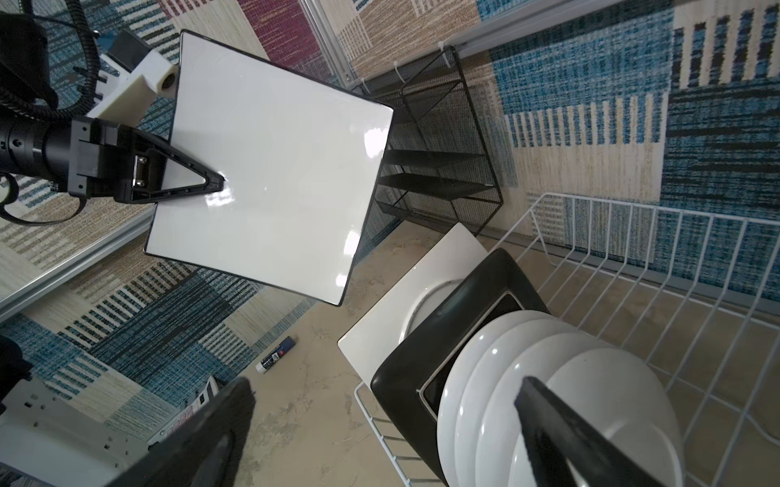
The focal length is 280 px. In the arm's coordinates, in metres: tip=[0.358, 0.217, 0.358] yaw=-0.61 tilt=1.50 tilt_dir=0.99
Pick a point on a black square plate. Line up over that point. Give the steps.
Black square plate: at (405, 380)
Where the gripper would land: below the picture
Offset right in the picture ~ -0.043 m
Offset up in the picture ~ 0.103 m
Picture right, in the arm's axes = (cos(yaw), sin(yaw)) = (cos(-0.61), sin(-0.61)) = (0.820, -0.573)
Picture up, in the arm's axes = (-sin(yaw), cos(yaw)) = (0.573, 0.820)
Move = offset right * picture right + offset up * picture up = -0.043 * (0.820, -0.573) + 0.103 * (0.573, 0.820) = (0.024, 0.109) m
Target = tip + move = (0.358, 0.217) + (0.024, 0.109) = (0.382, 0.326) m
Length of the move = sqrt(0.024**2 + 0.109**2) = 0.112 m
Lined up already (within 0.02 m)? 0.112 >= 0.02, so no
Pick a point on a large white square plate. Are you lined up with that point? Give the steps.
Large white square plate: at (270, 181)
Where the gripper would land: below the picture
Offset right in the picture ~ -0.114 m
Offset up in the picture ~ 0.234 m
Picture right, in the arm's axes = (cos(yaw), sin(yaw)) = (cos(-0.61), sin(-0.61)) = (0.820, -0.573)
Picture up, in the arm's axes = (-sin(yaw), cos(yaw)) = (0.573, 0.820)
Move = offset right * picture right + offset up * picture up = -0.114 * (0.820, -0.573) + 0.234 * (0.573, 0.820) = (0.041, 0.257) m
Target = tip + move = (0.358, 0.217) + (0.041, 0.257) = (0.399, 0.474) m
Length of the move = sqrt(0.041**2 + 0.257**2) = 0.260 m
Lined up (within 0.02 m)? 0.260 >= 0.02, so no
